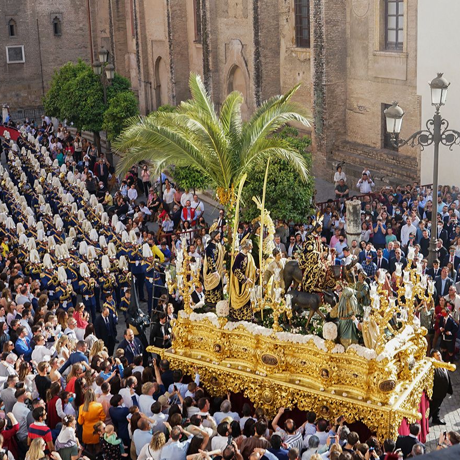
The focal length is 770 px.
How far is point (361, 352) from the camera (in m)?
9.492
